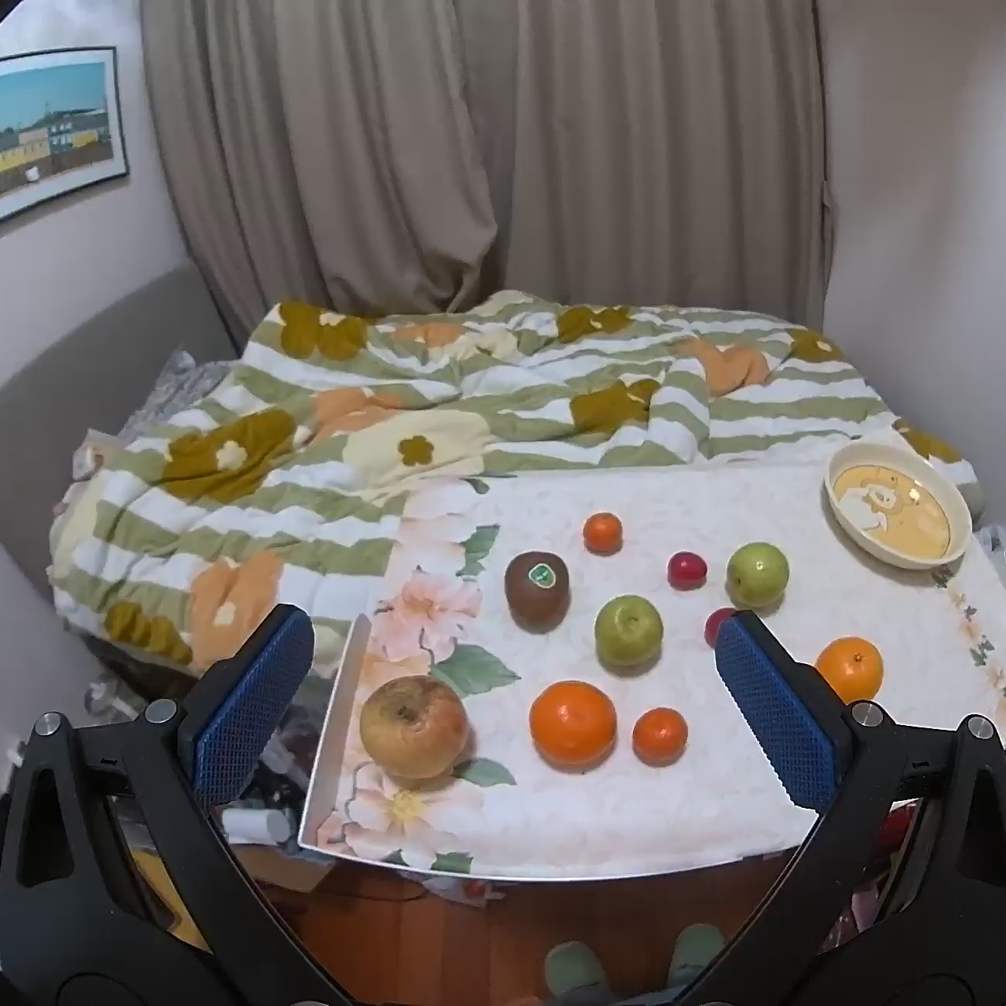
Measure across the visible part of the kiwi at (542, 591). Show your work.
Real size ≈ 5.2 cm
Endpoints: (504, 591), (569, 591)
Size in the image = 569 − 504 = 65 px
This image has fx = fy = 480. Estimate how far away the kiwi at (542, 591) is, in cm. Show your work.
Depth = focal length × real size / size in the image = 480 × 5.2 / 65 = 38.4 cm
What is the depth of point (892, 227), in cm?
84.0
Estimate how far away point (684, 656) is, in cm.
34.0
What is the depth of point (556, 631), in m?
0.374
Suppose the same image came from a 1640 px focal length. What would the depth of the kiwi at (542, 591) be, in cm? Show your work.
Depth = focal length × real size / size in the image = 1640 × 5.2 / 65 = 131.2 cm
